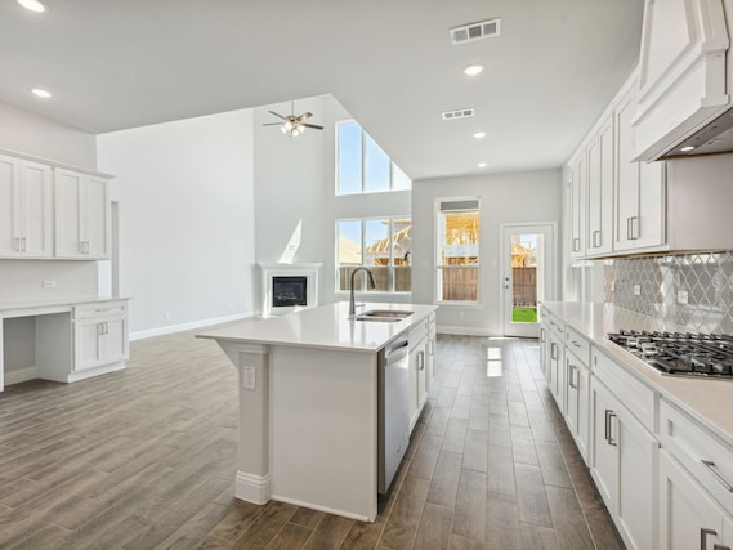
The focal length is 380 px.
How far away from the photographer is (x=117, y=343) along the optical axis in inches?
177

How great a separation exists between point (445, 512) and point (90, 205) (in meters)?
4.90

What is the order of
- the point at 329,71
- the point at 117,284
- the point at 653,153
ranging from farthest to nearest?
the point at 117,284 → the point at 329,71 → the point at 653,153

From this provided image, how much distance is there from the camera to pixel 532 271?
6838 mm

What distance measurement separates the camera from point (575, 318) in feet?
9.79

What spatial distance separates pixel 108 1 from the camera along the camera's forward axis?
2290mm

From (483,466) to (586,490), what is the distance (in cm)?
57

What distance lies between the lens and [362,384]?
191 cm

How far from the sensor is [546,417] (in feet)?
10.8

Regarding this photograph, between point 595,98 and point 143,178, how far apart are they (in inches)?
265

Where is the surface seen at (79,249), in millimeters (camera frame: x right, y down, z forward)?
(-3359, -302, 4302)

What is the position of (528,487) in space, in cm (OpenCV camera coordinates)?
(94, 124, 226)

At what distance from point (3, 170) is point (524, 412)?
17.9 feet

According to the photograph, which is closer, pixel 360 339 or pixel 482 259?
pixel 360 339

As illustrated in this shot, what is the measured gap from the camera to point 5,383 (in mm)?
3980

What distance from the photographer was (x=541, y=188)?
265 inches

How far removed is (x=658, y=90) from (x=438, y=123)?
3.00 meters

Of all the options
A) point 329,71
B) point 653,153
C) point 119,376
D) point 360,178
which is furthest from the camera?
point 360,178

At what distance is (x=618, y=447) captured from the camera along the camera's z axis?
1749 mm

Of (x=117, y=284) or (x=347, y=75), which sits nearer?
(x=347, y=75)

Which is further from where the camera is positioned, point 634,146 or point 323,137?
point 323,137

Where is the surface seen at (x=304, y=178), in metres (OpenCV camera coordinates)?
(-1.71, -2.64, 10.29)

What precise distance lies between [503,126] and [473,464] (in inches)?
150
